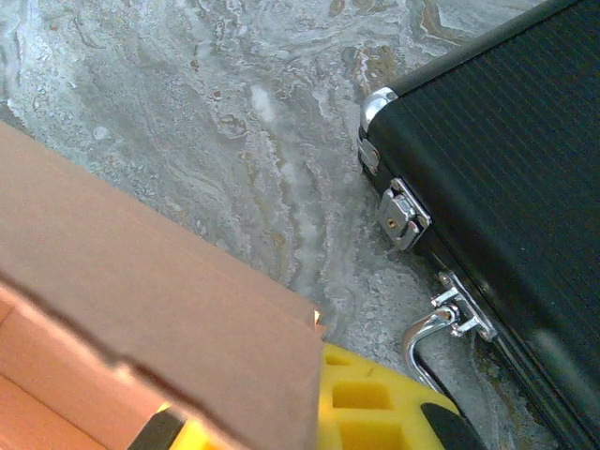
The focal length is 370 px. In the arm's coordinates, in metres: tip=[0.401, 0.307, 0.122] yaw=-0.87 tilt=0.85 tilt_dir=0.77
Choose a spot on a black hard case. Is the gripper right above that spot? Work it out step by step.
Black hard case: pixel (488, 131)
Where the gripper would land: (320, 373)
Gap right in the picture ≈ 0.076 m
Gap up in the picture ≈ 0.092 m
Picture right, in the arm's axes = (cos(yaw), sin(yaw)) = (cos(-0.87), sin(-0.87)) = (0.645, -0.764)
Picture up, in the arm's axes = (-sin(yaw), cos(yaw)) = (0.764, 0.645)
Move = gap right * picture right + gap up * picture up = 0.076 * (0.645, -0.764) + 0.092 * (0.764, 0.645) = (0.119, 0.001) m
New position = tip + move = (0.401, 0.307) + (0.119, 0.001) = (0.520, 0.308) m
Length of the move = sqrt(0.119^2 + 0.001^2) = 0.119 m
Lined up (within 0.02 m)? 0.119 >= 0.02, so no
